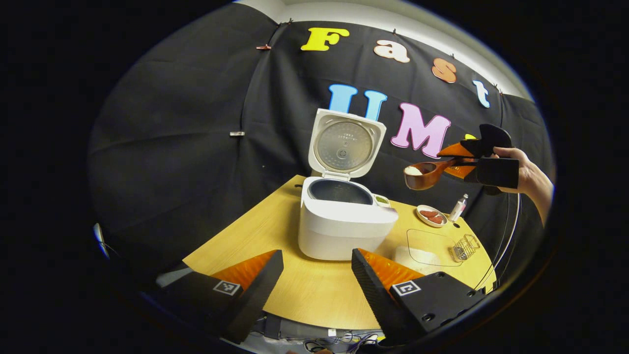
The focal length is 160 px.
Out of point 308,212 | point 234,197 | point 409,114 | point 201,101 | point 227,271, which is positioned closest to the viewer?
point 227,271

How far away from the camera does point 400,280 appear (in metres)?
0.07

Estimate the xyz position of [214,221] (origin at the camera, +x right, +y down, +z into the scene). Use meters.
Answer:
(-0.630, 0.296, 0.818)

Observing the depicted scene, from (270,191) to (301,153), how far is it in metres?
0.39

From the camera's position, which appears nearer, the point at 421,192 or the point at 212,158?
the point at 212,158

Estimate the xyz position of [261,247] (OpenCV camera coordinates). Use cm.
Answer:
(-14.1, 20.5, 36.9)

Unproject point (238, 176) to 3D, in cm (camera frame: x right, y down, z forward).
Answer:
(-49.5, -2.5, 93.8)

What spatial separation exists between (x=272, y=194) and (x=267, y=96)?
0.70 meters

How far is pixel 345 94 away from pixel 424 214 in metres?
0.87

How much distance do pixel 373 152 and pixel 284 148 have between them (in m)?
0.60

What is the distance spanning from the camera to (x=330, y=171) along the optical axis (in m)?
0.57

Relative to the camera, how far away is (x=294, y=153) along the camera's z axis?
966 mm

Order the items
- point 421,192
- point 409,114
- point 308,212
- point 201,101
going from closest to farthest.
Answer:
point 308,212 < point 201,101 < point 409,114 < point 421,192

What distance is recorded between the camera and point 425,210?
2.375 feet

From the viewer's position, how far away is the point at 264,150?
0.95 meters

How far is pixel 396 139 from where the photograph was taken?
2.570ft

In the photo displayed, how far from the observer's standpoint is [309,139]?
2.986ft

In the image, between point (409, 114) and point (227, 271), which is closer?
point (227, 271)

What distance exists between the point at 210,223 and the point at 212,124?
0.66 m

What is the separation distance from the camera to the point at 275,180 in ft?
3.42

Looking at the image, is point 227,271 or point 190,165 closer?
point 227,271

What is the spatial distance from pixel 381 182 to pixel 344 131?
21.80 inches

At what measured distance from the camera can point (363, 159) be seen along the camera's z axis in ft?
1.78
